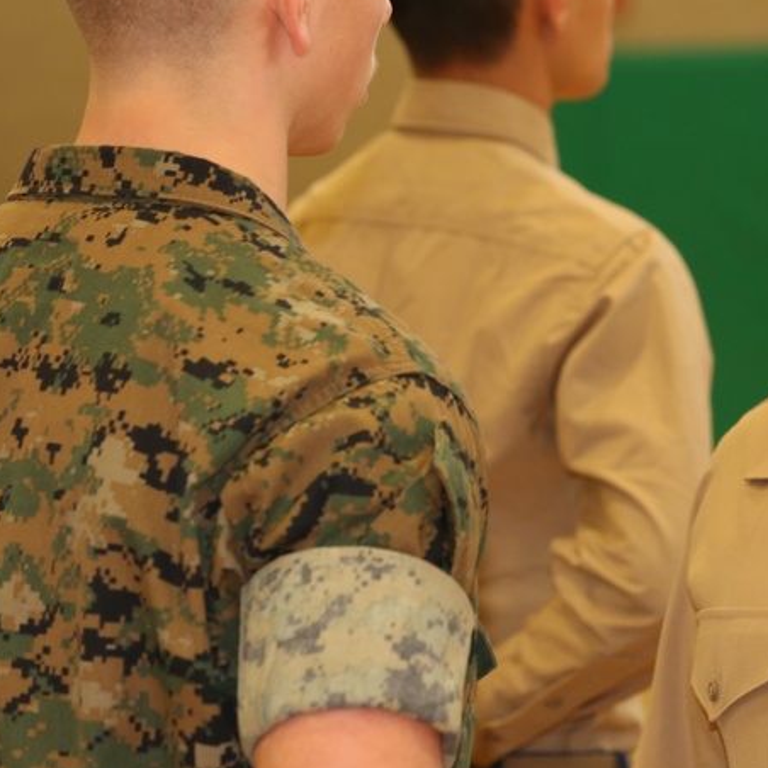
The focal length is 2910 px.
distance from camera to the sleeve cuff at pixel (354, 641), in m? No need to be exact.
Looks like 1.58 m.

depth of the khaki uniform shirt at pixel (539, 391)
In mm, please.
Estimated at 2736 mm.

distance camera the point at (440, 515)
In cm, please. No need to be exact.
Around 164 cm.

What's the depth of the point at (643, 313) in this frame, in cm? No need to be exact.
Depth: 275 cm.

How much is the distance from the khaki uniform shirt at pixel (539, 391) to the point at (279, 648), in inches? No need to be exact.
They're about 46 in apart.

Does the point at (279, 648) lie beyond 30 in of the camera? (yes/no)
yes

